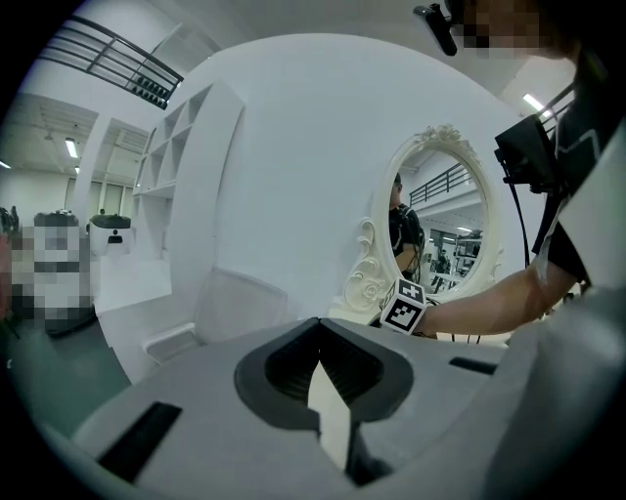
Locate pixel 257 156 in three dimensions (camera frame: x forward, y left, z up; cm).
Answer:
(64.7, 28.5, 45.9)

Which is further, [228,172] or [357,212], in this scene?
[228,172]

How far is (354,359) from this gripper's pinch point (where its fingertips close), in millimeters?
45

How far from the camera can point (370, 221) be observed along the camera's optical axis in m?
0.455

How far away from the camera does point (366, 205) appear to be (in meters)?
0.522

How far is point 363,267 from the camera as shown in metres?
0.474

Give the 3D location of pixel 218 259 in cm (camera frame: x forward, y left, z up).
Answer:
(72.7, 52.6, -6.4)

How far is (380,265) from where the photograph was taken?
1.501 feet

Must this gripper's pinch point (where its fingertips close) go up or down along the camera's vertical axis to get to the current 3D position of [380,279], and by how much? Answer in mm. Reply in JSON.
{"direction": "down", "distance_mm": 54}

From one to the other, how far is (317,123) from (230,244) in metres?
0.727

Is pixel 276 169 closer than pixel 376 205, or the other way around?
pixel 376 205

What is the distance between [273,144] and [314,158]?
0.803ft

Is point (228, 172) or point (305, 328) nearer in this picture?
point (305, 328)

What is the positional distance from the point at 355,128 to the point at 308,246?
0.548 m

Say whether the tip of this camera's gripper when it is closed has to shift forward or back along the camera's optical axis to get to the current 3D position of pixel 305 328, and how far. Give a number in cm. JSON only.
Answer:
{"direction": "back", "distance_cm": 2.0}

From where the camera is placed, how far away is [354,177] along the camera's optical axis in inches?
20.87

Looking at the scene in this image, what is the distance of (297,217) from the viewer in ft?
1.966

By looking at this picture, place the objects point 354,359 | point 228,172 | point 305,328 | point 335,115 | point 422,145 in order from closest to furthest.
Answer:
point 354,359 → point 305,328 → point 422,145 → point 335,115 → point 228,172

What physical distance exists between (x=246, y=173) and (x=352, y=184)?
1.719 feet

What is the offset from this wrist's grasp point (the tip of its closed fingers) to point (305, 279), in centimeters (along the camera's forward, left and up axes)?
(49.4, 4.4, -8.0)

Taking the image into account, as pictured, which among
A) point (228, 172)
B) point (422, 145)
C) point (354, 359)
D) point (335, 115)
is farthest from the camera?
point (228, 172)

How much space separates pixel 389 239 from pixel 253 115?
981 millimetres

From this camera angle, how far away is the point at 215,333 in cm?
55.5

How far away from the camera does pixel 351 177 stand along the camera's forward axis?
0.533 meters

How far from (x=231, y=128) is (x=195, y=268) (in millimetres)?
822

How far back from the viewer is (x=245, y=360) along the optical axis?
0.053 meters

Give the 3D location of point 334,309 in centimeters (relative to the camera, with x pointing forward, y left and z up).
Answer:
(50.4, -7.0, -22.1)
